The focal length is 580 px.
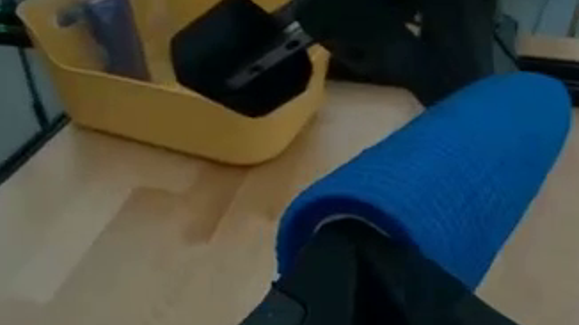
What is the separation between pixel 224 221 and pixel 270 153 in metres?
0.083

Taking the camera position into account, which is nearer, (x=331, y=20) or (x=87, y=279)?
(x=331, y=20)

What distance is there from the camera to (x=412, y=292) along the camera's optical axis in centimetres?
7.4

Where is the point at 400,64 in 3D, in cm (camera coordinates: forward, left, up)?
(20.8, -4.1, 3.6)

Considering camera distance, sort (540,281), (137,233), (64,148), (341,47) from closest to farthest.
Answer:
(341,47)
(540,281)
(137,233)
(64,148)

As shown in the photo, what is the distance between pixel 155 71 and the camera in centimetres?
64.5

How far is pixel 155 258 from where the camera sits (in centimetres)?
42.6

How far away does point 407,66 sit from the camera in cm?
20.7

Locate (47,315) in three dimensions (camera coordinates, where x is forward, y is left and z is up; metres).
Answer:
(0.386, 0.161, -0.101)

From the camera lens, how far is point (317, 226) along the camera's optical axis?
0.344ft

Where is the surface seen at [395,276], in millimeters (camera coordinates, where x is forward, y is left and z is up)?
(79, -14, -15)

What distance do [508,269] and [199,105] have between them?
269 mm

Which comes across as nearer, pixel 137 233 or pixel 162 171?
pixel 137 233

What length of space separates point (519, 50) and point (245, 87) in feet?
1.725

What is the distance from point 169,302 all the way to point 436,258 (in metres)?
0.323

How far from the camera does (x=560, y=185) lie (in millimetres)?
487

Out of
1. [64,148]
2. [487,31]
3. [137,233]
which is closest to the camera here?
[487,31]

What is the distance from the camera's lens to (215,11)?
0.236 metres

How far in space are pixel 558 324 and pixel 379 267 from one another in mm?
344

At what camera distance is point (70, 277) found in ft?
1.351

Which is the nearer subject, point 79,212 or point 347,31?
point 347,31

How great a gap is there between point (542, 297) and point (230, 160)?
0.270 m

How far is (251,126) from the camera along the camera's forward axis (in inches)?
18.96
